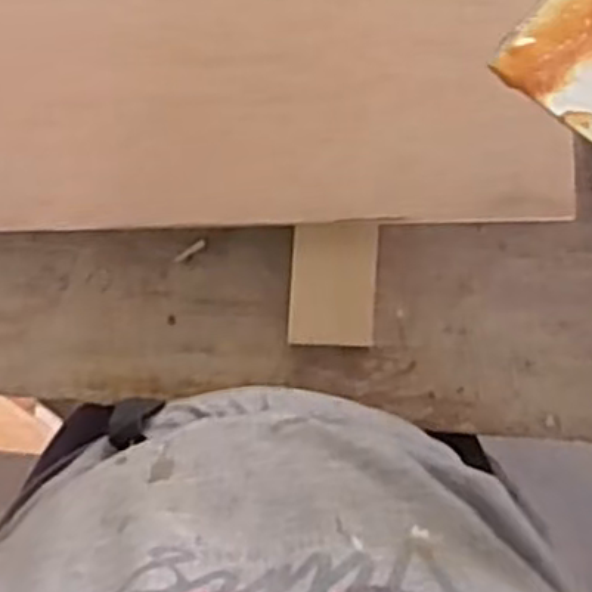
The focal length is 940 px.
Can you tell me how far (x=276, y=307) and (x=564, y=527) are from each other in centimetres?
91.7

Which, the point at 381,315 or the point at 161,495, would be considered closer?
the point at 161,495

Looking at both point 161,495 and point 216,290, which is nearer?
point 161,495

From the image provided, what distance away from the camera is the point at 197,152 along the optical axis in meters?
0.576

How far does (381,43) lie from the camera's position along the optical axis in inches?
21.84

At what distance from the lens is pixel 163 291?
597 mm

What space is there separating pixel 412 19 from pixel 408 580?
0.338 metres

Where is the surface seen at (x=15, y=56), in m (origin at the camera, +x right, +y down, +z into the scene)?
(-0.172, -0.149, 0.589)

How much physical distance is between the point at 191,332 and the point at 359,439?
208 millimetres

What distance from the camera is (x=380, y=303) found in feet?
1.923

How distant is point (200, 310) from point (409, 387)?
0.448 ft

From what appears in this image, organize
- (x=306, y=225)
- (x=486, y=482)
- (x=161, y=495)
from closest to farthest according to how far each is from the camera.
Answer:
(x=161, y=495) < (x=486, y=482) < (x=306, y=225)

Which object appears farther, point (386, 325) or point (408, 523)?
point (386, 325)

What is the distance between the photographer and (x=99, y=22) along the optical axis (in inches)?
23.18

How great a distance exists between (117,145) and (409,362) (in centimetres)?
22.3

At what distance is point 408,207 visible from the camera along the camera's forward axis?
0.553 metres

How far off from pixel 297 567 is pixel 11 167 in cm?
34.4

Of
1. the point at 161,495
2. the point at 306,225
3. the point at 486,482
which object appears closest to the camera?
the point at 161,495

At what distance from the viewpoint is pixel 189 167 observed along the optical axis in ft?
1.889

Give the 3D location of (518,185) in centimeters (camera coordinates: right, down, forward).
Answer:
(13.2, -6.5, 54.6)

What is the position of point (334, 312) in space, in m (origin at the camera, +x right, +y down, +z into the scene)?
(0.024, 0.009, 0.578)

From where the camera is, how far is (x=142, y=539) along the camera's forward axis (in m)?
0.338

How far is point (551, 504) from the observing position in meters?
1.352
